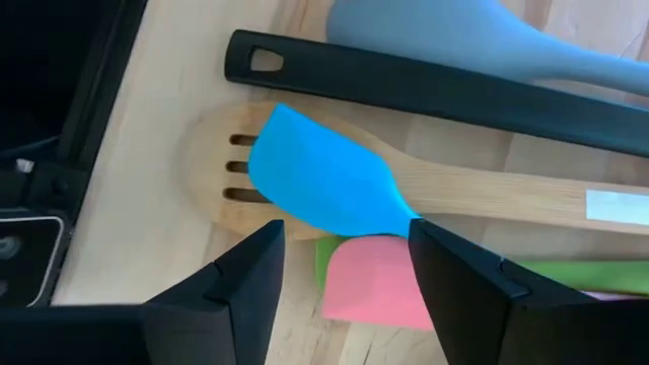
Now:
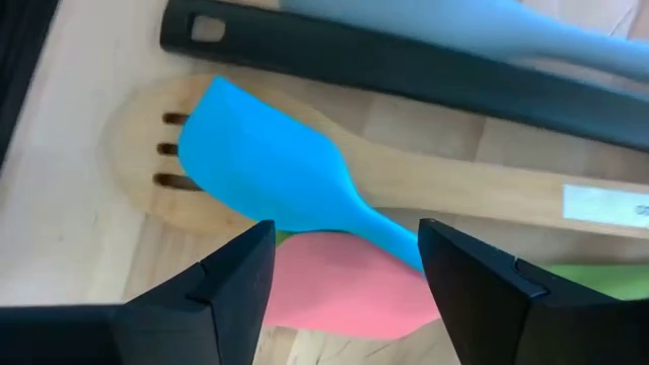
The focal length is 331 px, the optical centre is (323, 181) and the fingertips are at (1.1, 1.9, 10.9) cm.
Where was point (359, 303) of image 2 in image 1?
[409, 297]
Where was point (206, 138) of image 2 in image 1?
[274, 157]
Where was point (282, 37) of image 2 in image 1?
[333, 67]
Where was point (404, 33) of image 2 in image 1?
[427, 59]
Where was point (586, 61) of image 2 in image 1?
[601, 82]
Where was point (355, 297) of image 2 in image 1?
[406, 292]
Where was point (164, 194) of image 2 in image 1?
[233, 206]
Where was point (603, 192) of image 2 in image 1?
[622, 195]
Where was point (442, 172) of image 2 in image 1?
[475, 182]
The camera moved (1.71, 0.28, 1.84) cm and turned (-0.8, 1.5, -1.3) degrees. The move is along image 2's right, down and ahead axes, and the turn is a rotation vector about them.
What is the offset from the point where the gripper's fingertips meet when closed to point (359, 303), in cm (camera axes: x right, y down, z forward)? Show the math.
Match in image 1: (409, 297)
Lens distortion: small
Without the rotation = (409, 297) rotated by (0.8, -1.5, 1.3) degrees = (397, 293)
Disparity in x = 397 - 359 = 38 px
Pixels from centre = 397 - 323 = 74 px
Depth = (focal length * move right - pixels from centre * move ahead) / disparity = (331 * 1.71 - 74 * 1.84) / 38 = (566.01 - 136.16) / 38 = 429.85 / 38 = 11.3 cm
Right of the camera = (x - centre x) * depth / focal length = (359 - 323) * 11.3 / 331 = 1.2 cm
Down from the camera = (y - centre y) * depth / focal length = (303 - 181) * 11.3 / 331 = 4.2 cm
From the fingertips = (right, down, depth) - fingertips = (1.2, 4.2, 11.3) - (1.1, 1.9, 10.9) = (0.1, 2.3, 0.4) cm
Between the fingers? no
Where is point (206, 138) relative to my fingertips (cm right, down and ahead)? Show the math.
Match in image 1: (274, 157)
Lens distortion: small
Without the rotation = (274, 157) rotated by (0.8, -1.5, 1.3) degrees = (266, 151)
Disparity in x = 266 - 206 = 60 px
Pixels from centre = 266 - 323 = -57 px
Depth = (focal length * move right - pixels from centre * move ahead) / disparity = (331 * 1.71 - (-57) * 1.84) / 60 = (566.01 - (-104.88)) / 60 = 670.89 / 60 = 11.2 cm
Right of the camera = (x - centre x) * depth / focal length = (206 - 323) * 11.2 / 331 = -4.0 cm
Down from the camera = (y - centre y) * depth / focal length = (138 - 181) * 11.2 / 331 = -1.5 cm
From the fingertips = (right, down, depth) - fingertips = (-4.0, -1.5, 11.2) - (1.1, 1.9, 10.9) = (-5.1, -3.4, 0.3) cm
Between the fingers? no
